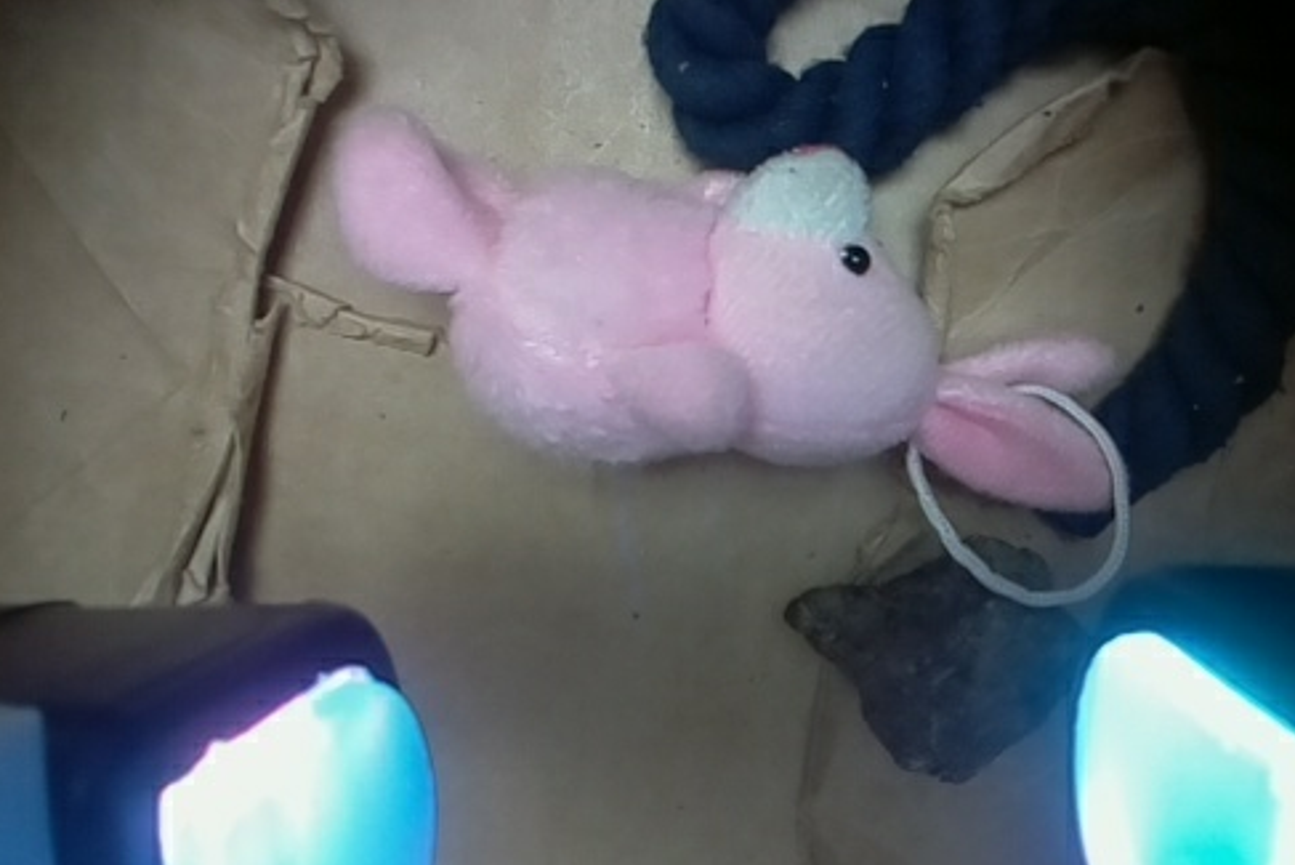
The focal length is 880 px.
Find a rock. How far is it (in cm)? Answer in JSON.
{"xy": [937, 666], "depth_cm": 11.4}
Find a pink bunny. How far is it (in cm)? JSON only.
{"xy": [671, 323], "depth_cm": 10.3}
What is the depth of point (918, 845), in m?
0.143
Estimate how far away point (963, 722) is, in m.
0.116
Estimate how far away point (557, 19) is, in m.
0.131
